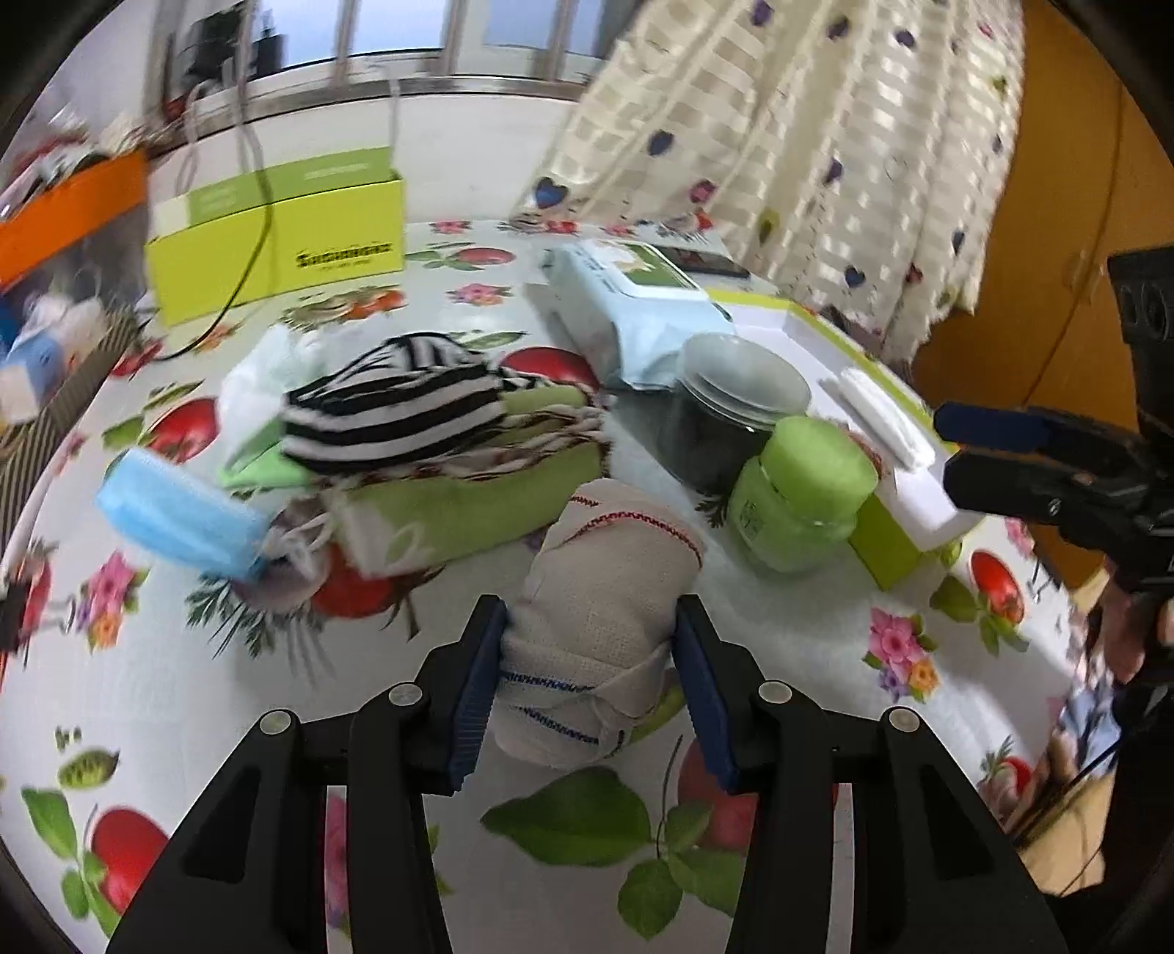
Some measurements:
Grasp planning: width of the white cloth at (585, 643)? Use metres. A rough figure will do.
around 0.04 metres
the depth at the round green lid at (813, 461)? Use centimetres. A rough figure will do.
around 16 centimetres
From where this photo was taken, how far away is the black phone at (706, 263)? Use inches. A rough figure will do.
around 21 inches
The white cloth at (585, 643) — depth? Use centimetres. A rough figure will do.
around 10 centimetres
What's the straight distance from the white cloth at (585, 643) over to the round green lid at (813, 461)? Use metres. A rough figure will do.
around 0.12 metres
